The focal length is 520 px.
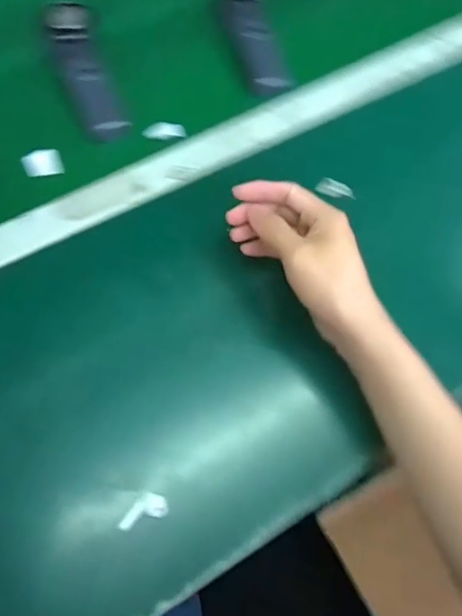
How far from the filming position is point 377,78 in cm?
57.0

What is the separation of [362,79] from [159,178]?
267mm

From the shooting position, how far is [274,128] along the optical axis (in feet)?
1.77

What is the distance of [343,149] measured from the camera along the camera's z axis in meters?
0.91

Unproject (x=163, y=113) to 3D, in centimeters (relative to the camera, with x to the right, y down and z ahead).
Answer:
(-12.4, -36.0, 89.1)

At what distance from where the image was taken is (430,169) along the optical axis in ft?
2.76

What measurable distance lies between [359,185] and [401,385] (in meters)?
0.60

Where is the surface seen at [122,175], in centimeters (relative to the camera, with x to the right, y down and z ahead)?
(-11.0, -13.7, 50.1)

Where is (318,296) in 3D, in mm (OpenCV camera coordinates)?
(63, -14, 388)

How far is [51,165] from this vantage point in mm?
506

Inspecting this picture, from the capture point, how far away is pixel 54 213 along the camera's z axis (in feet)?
1.60

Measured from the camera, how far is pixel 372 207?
90.7cm

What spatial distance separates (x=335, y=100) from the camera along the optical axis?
56.0 centimetres

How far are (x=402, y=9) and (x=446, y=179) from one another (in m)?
0.33

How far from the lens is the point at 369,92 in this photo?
1.863 ft

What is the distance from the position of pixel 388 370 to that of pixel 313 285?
77 mm

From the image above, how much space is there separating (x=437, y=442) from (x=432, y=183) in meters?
0.58
